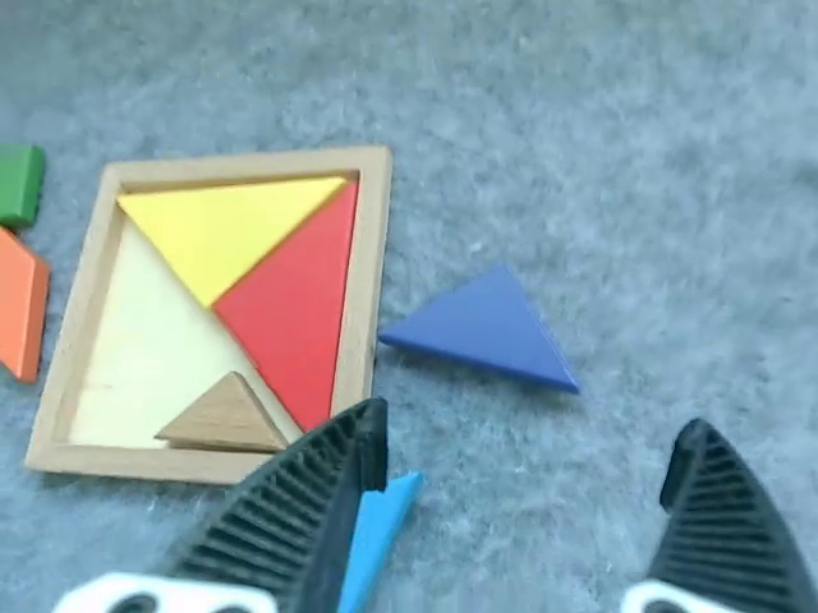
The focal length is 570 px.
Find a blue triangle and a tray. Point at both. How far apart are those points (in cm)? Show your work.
Blue triangle: at (485, 330), depth ≈ 17.9 cm
Tray: at (371, 254), depth ≈ 19.8 cm
Offset across the image ≈ 4.5 cm
Depth offset = 19.8 − 17.9 = 1.9 cm
Total distance = √(offset across the image² + depth offset²) = √(4.5² + 1.9²) = 4.9 cm
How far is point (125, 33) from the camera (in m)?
0.274
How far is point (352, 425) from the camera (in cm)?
11.6
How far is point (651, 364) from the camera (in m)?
0.175
